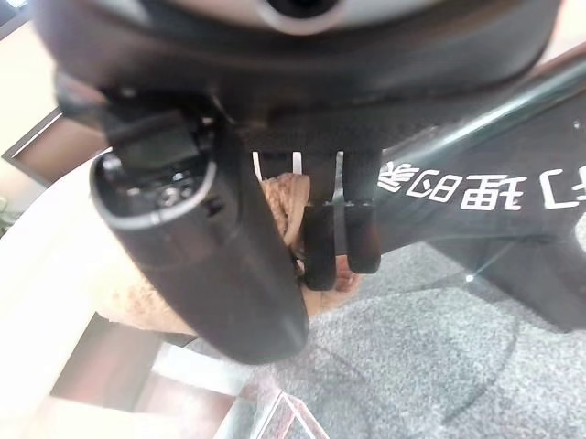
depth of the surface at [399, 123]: 6.3 centimeters
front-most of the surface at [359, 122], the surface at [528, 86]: the surface at [359, 122]
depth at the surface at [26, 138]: 114.9 centimeters
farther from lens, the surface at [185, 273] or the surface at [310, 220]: the surface at [310, 220]
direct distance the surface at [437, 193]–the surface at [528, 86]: 10.9 centimeters
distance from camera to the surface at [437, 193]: 18.0 centimeters
